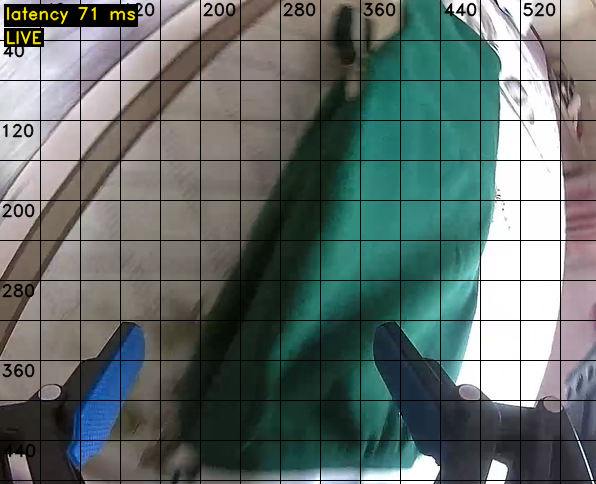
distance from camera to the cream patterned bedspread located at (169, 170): 20.4 cm.
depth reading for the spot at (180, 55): 21.5 cm.
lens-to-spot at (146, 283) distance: 19.0 cm.
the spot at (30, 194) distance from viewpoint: 15.5 cm.
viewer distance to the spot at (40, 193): 15.9 cm.
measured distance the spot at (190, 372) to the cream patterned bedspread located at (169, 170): 13.6 cm.
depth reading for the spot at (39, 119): 16.0 cm.
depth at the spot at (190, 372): 19.3 cm.
